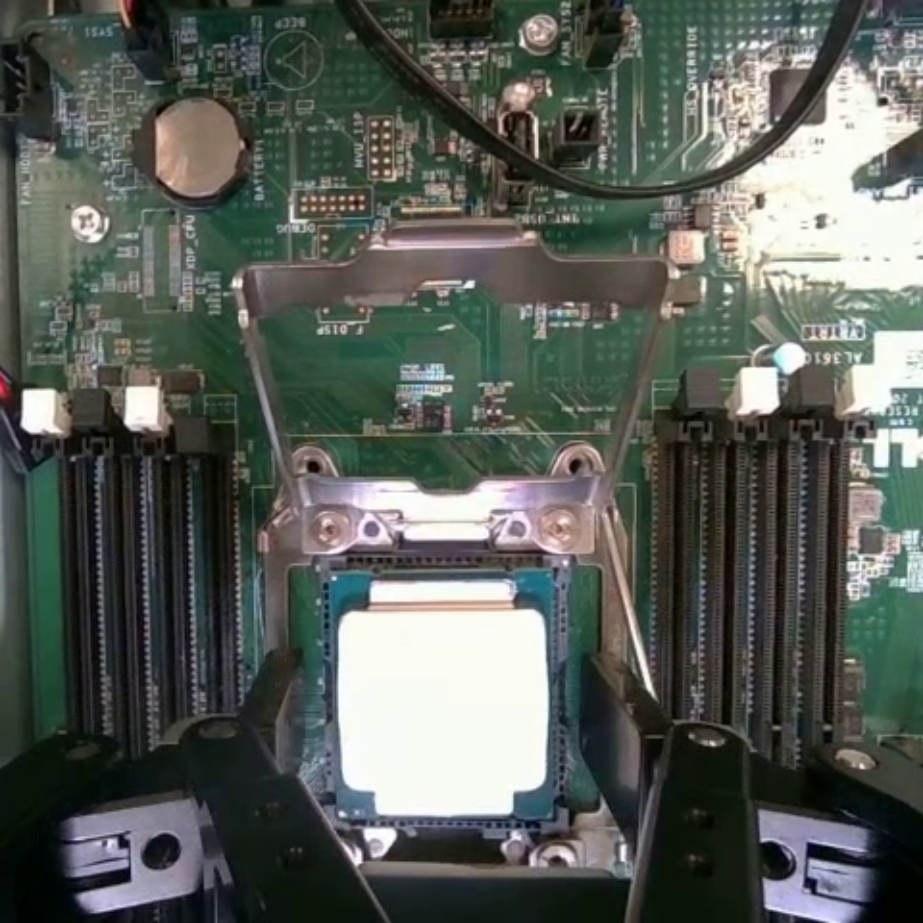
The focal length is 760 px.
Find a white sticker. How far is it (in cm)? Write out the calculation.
Position in the image: (906, 354)
Opposite edges: (906, 331), (906, 387)
Apparent span = 387 - 331 = 56 px
Actual span ≈ 1.1 cm
Depth = focal length * actual span / apparent span = 760 * 1.1 / 56 = 14.9 cm
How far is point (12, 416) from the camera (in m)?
0.15
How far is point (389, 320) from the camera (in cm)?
16.0
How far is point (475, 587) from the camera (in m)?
0.15
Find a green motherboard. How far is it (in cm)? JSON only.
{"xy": [833, 260], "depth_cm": 15.4}
